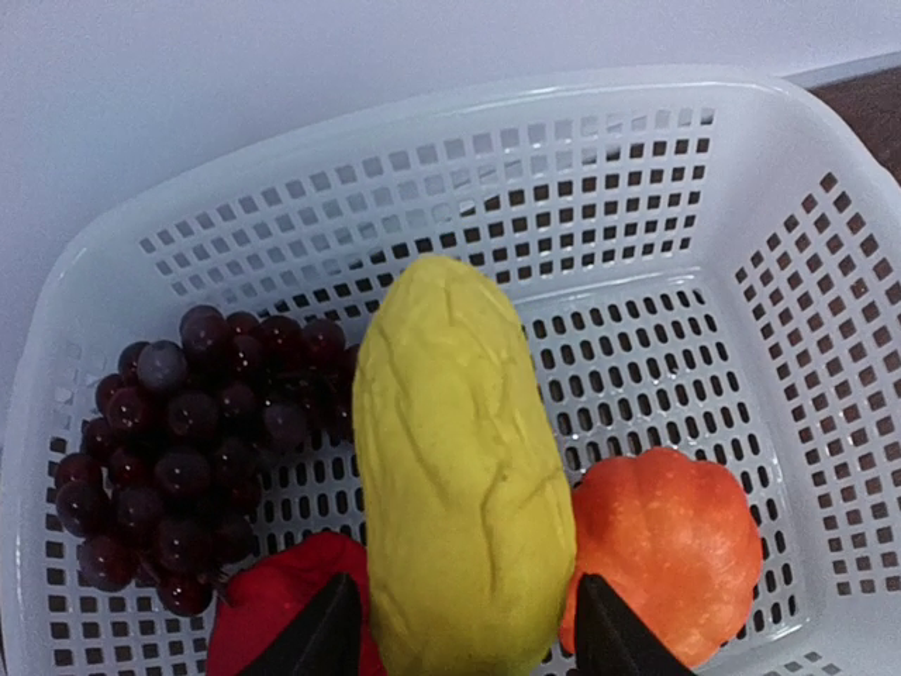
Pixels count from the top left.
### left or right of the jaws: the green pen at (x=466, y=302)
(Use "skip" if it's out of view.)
skip

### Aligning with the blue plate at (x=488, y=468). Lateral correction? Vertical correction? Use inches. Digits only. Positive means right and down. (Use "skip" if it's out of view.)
skip

### Can the camera see the basket right now? Yes or no?
Yes.

